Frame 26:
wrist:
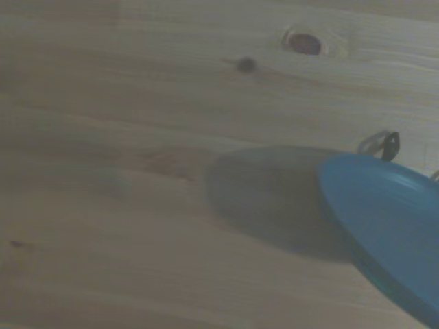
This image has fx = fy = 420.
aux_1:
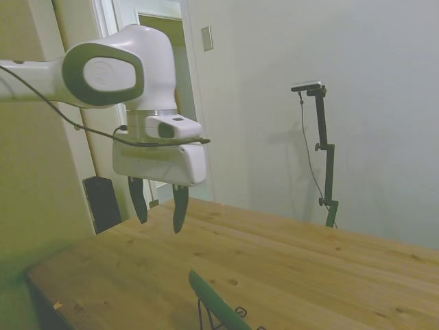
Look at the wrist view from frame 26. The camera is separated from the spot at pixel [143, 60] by 0.417 metres.
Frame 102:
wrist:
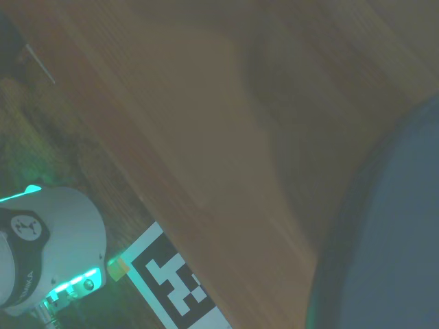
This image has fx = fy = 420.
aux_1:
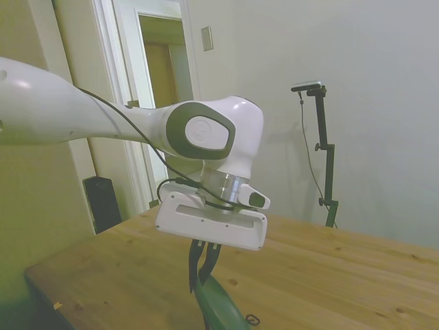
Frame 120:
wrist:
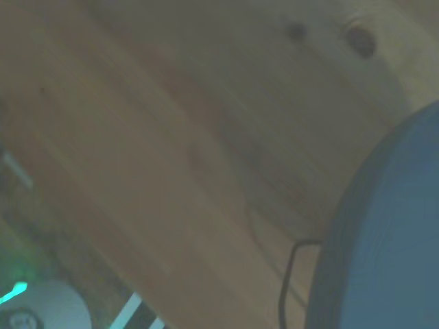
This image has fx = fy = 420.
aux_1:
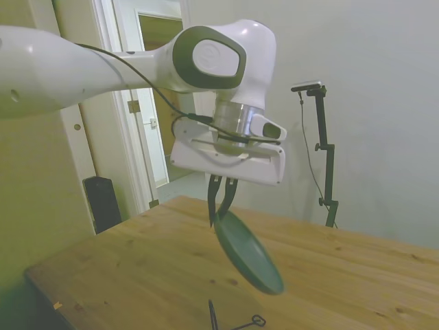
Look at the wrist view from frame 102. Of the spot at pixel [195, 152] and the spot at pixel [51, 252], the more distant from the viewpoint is the spot at pixel [51, 252].
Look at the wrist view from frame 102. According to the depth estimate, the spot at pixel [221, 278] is 0.339 metres from the camera.
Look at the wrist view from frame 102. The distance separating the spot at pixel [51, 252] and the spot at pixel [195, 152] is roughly 0.271 metres.
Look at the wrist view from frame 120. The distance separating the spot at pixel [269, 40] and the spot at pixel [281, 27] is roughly 0.016 metres.
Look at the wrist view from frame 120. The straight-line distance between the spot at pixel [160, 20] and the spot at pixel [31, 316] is 0.435 metres.
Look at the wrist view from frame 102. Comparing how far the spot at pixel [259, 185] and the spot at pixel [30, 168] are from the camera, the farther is the spot at pixel [30, 168].
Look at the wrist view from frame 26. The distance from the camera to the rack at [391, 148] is 0.398 metres.
